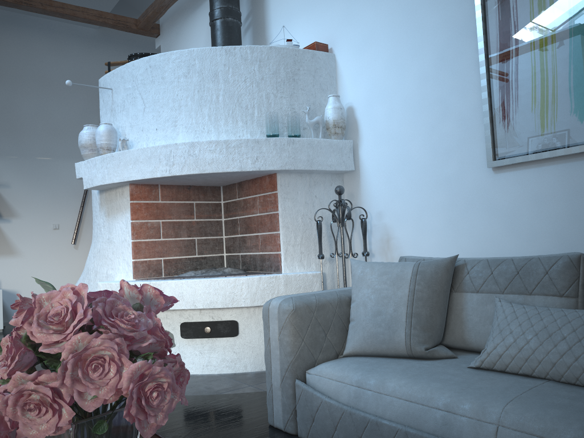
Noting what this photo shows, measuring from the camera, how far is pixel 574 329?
1.71m

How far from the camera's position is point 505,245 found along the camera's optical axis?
281 cm

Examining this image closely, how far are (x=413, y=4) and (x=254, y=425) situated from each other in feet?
8.94

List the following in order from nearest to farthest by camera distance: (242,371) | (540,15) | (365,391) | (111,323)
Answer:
(111,323) → (365,391) → (540,15) → (242,371)

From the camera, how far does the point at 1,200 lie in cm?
668

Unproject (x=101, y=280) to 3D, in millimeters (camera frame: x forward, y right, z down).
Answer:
(4034, -1522, 494)

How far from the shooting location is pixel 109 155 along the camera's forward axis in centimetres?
369

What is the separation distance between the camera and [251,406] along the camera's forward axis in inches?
107

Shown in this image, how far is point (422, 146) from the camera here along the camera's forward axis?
10.7ft

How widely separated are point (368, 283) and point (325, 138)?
1707 millimetres

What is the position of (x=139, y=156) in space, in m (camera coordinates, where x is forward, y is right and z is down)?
(3.56, -1.07, -0.44)

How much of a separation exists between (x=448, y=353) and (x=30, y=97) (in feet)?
22.4

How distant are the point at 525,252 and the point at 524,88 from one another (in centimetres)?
87

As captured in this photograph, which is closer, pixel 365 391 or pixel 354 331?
pixel 365 391

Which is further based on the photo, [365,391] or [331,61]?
[331,61]

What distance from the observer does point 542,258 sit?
204cm

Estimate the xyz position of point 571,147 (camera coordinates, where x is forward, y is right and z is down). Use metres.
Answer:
(2.49, 1.37, -0.35)

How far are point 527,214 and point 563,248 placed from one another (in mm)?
253

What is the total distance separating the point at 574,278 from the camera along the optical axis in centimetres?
193

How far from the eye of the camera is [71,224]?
7176 millimetres

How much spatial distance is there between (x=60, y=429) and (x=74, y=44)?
7.95 m

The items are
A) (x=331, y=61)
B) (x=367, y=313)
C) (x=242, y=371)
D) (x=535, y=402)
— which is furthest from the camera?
(x=331, y=61)

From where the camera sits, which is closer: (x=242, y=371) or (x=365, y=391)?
(x=365, y=391)
